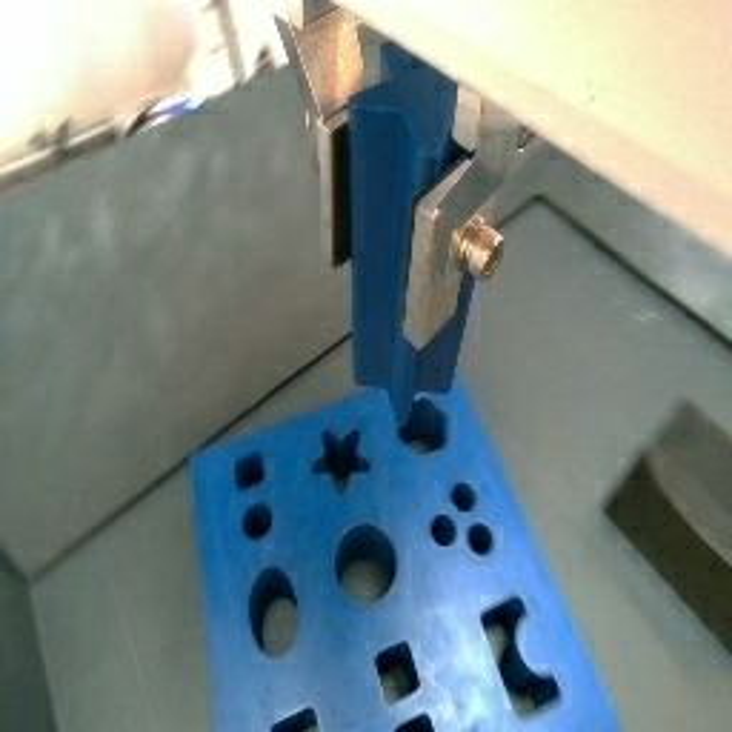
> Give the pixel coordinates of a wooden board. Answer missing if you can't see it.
missing
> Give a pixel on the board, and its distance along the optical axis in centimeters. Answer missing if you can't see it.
column 433, row 596, 29.9 cm
